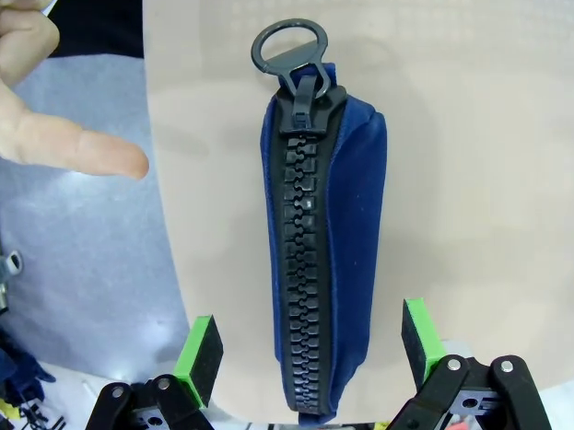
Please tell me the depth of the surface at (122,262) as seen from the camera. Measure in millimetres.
1349
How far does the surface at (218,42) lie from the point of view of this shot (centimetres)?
21.5
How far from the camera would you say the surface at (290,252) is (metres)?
0.149
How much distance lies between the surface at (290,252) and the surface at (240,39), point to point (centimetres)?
15.9
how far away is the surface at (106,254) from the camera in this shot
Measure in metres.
1.350
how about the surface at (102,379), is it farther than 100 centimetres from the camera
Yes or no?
yes
